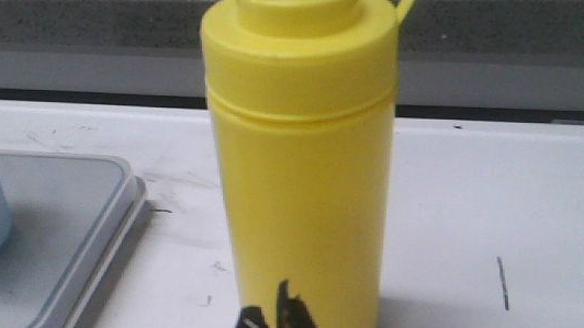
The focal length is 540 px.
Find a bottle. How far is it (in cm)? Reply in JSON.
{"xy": [301, 45], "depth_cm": 15.0}
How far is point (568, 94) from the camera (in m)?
0.40
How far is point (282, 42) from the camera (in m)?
0.15
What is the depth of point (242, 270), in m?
0.22
